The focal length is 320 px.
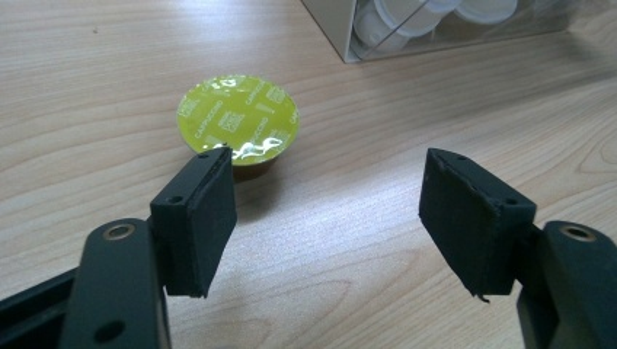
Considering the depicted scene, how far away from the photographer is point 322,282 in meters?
0.144

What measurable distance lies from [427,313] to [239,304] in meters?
0.084

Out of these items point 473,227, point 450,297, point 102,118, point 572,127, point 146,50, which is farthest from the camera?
point 572,127

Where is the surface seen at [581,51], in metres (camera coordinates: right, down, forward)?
(0.257, -0.116, 0.296)

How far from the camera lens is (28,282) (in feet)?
0.412

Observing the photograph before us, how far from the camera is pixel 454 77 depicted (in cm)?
24.1

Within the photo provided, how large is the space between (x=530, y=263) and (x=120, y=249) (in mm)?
90

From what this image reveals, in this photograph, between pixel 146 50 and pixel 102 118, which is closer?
pixel 102 118

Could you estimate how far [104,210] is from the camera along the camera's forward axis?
14.5 centimetres

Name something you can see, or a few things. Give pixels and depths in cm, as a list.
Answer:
- capsule (237, 125): 13.9 cm

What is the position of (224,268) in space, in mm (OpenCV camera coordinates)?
(-37, 42, 141)

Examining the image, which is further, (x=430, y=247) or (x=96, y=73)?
(x=96, y=73)

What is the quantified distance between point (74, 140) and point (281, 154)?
4.21 inches

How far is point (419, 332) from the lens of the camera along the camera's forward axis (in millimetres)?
138

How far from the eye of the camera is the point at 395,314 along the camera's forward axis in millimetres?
141

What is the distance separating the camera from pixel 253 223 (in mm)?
154

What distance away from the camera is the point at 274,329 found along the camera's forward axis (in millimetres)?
130

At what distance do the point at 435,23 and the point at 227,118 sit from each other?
15.8cm
